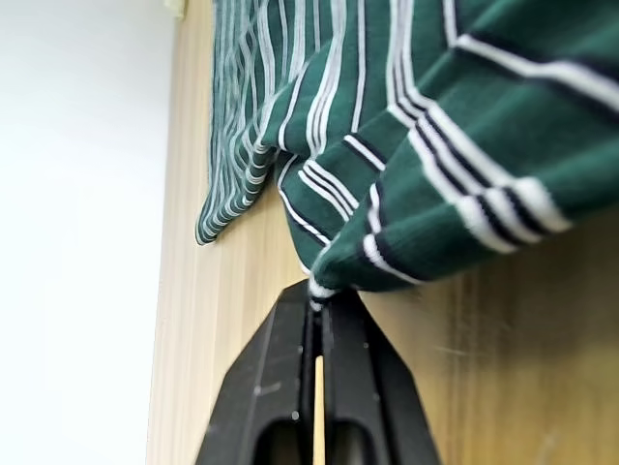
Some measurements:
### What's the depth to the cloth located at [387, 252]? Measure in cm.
7.0 cm

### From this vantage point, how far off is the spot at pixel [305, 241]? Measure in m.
0.130 m

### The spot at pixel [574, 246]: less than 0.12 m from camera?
yes

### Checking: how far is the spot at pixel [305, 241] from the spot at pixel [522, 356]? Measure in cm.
8.5 cm

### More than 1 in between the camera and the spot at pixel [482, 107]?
yes

